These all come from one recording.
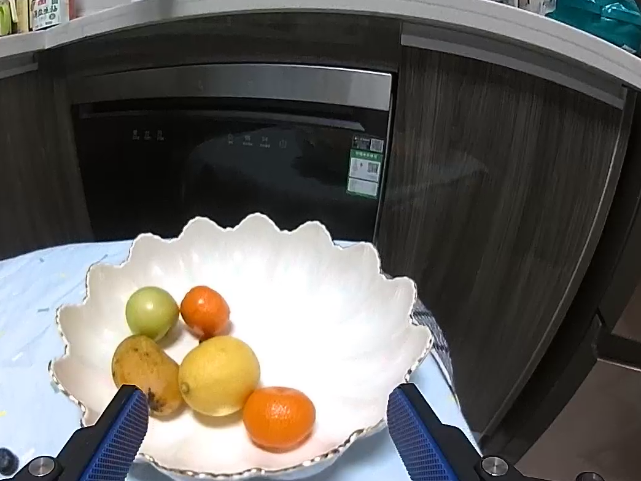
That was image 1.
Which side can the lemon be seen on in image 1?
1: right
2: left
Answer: 2
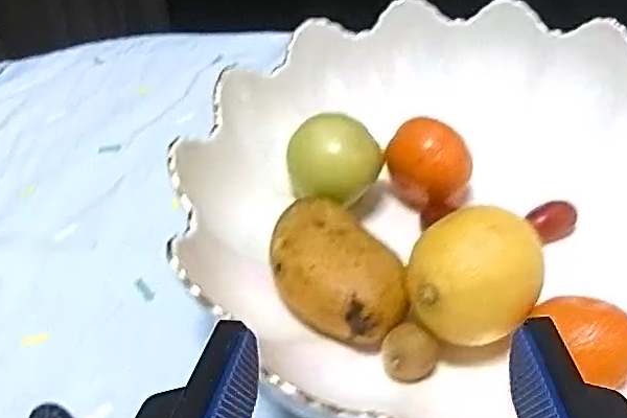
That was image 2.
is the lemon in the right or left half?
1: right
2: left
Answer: 1
